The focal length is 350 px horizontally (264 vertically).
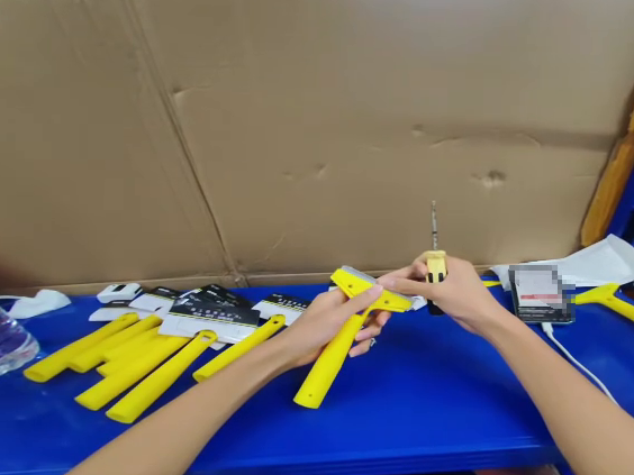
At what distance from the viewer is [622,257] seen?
527mm

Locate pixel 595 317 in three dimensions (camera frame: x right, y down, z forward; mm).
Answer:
(438, 162, 474)

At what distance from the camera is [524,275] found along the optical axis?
1.762ft

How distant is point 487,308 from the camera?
336 mm

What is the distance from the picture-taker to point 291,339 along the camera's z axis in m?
0.365

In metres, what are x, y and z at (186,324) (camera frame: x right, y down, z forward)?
(-0.170, 0.156, 0.495)

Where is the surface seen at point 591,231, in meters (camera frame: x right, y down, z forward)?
(0.483, -0.018, 0.560)

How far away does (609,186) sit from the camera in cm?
51.4

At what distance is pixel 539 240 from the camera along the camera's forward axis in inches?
23.60

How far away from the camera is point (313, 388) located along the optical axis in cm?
34.9

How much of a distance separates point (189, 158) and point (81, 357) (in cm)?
37.8

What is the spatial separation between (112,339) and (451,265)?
0.473m

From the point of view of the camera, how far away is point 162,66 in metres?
0.528

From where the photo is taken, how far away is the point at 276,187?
560 mm
